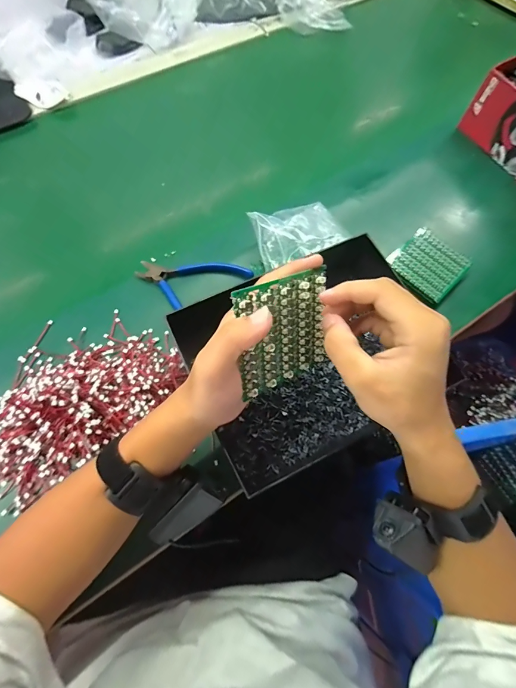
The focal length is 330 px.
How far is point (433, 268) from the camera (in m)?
0.438
